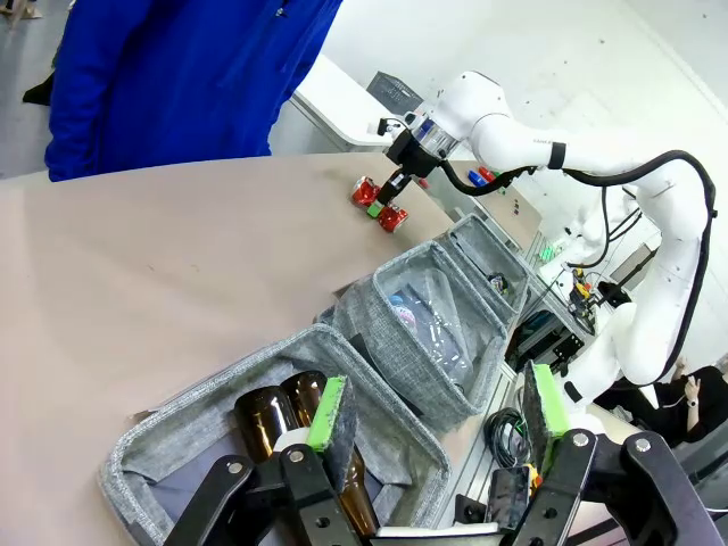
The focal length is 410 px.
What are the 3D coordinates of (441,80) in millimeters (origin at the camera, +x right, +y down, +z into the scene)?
(455, -1158, 2185)

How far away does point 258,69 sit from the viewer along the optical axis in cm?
61.7

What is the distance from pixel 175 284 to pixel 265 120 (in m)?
0.416

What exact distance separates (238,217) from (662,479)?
2.052 ft

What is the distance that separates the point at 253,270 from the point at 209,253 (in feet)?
0.223

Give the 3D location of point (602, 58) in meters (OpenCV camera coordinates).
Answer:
(1.325, -1.225, 1.789)

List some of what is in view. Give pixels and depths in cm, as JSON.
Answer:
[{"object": "red can", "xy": [390, 217], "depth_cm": 90.7}]

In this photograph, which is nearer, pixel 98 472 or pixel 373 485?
pixel 98 472

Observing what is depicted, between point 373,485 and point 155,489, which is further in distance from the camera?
point 373,485

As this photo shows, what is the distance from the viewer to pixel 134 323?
38.0 cm

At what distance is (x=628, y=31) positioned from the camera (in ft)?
5.451

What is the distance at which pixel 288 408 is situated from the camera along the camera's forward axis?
0.389 m

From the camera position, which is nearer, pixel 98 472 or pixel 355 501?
pixel 98 472

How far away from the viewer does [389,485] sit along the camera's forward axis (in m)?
0.400

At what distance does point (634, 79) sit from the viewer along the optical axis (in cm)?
174.7

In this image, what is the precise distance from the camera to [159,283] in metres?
0.436

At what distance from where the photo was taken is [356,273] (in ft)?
2.417

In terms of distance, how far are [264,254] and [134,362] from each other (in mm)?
287
